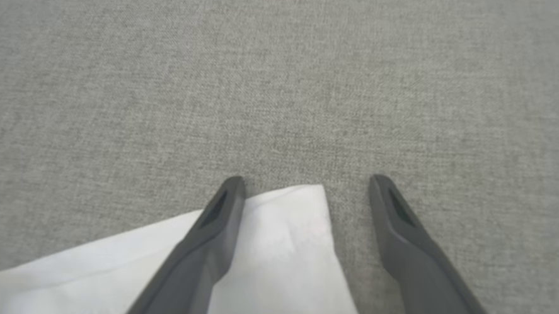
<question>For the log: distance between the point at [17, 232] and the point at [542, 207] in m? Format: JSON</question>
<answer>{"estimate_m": 0.174}</answer>
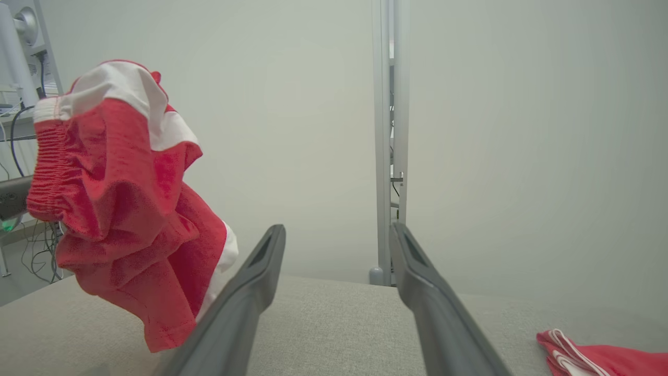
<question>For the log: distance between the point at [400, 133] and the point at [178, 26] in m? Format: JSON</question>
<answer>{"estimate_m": 0.635}</answer>
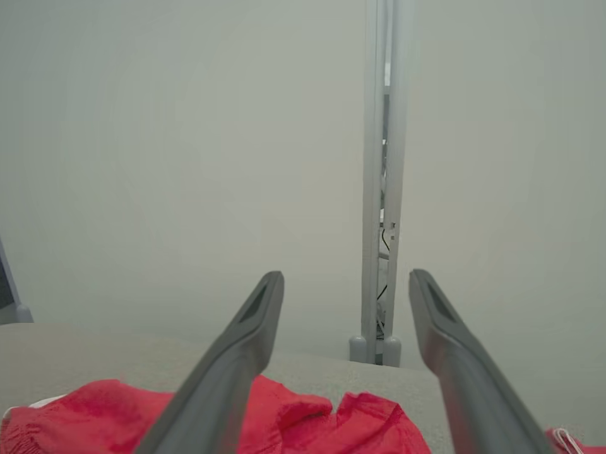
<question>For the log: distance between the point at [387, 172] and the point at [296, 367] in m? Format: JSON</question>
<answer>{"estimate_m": 0.382}</answer>
